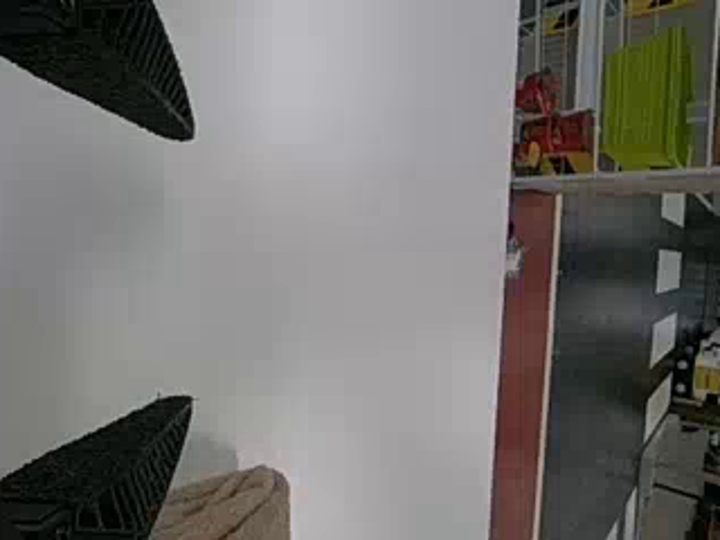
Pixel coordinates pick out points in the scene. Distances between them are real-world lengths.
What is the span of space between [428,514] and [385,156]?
1.150 ft

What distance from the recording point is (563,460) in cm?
353.9

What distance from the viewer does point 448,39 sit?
0.446m

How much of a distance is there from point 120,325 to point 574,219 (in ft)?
11.880

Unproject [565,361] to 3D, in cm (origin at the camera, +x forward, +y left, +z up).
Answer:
(347.5, -150.9, -66.7)

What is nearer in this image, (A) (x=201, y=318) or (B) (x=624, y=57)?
(A) (x=201, y=318)

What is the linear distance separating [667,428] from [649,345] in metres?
2.140

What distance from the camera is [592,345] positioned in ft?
12.914

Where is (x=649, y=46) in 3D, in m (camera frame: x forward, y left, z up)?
(1.256, -0.781, 0.605)

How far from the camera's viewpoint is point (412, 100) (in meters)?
0.415

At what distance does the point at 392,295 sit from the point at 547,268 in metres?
2.933

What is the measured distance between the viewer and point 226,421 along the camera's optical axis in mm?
306

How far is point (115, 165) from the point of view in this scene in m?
0.245

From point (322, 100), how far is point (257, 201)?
90 mm

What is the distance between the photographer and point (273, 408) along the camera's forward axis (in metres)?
0.333

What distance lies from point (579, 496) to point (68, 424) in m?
4.528

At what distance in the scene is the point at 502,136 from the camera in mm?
537

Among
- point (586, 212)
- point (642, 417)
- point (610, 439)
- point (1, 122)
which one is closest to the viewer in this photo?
point (1, 122)

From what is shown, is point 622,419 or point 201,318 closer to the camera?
point 201,318

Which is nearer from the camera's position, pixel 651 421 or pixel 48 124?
pixel 48 124

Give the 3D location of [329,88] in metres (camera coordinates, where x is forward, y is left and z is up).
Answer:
(0.345, 0.021, 0.128)

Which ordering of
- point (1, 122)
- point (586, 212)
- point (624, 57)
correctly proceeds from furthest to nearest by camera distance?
point (586, 212) → point (624, 57) → point (1, 122)

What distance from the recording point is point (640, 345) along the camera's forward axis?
17.522ft
